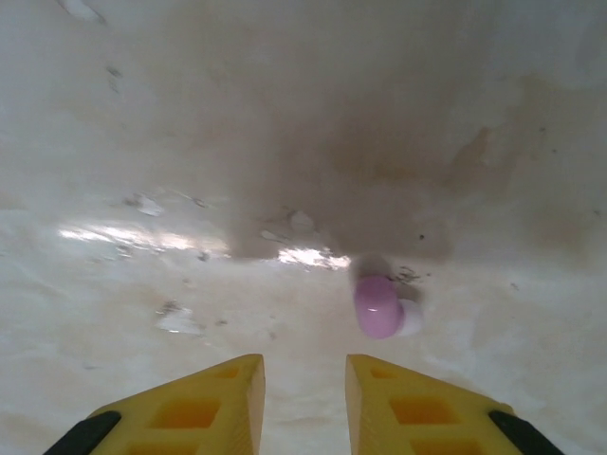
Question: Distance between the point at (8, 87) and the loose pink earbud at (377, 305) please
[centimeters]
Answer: Approx. 12.2 centimeters

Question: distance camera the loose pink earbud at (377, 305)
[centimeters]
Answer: Approx. 11.6 centimeters

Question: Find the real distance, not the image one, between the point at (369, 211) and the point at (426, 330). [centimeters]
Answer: Approx. 5.1 centimeters

